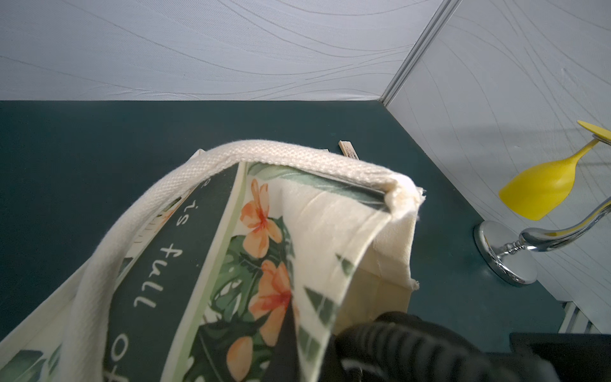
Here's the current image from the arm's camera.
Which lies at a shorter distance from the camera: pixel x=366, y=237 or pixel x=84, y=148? pixel x=366, y=237
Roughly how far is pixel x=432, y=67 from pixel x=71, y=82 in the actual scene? 87.5 centimeters
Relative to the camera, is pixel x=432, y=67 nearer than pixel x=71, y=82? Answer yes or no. no
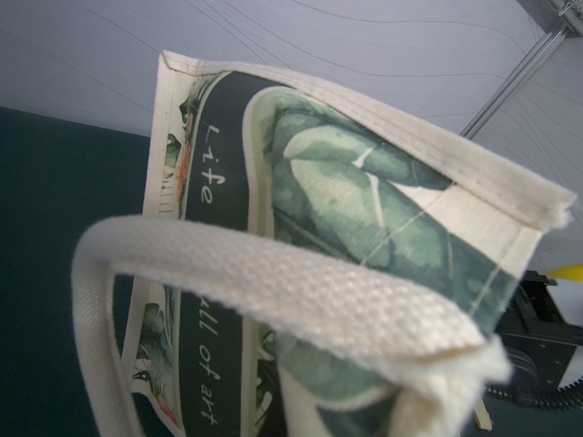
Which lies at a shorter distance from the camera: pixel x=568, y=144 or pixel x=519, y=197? pixel x=519, y=197
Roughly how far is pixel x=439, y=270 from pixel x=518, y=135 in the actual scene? 91.4 centimeters
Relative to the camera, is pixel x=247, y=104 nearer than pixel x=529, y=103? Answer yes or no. yes
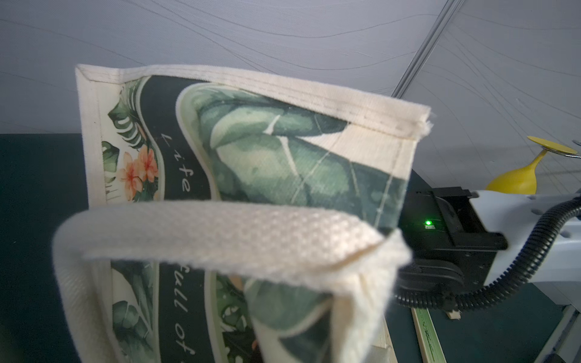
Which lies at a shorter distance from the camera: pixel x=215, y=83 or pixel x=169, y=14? pixel x=215, y=83
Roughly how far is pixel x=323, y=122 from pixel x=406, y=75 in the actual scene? 91.2 centimeters
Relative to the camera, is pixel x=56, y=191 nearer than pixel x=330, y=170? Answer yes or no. no
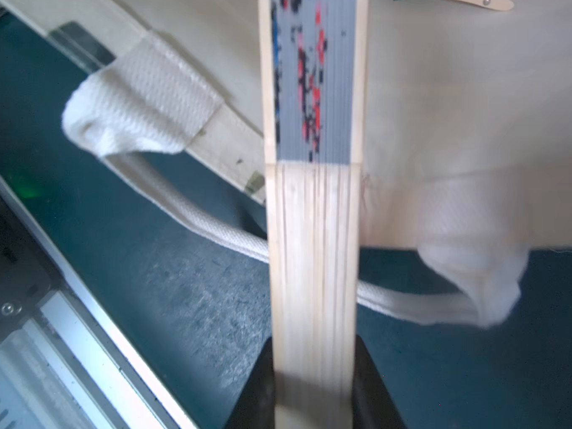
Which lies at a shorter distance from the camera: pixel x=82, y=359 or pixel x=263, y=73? pixel x=263, y=73
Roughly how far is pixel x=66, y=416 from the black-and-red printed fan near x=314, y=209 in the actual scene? 31.3 centimeters
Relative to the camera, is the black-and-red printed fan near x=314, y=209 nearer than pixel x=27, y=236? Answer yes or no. yes
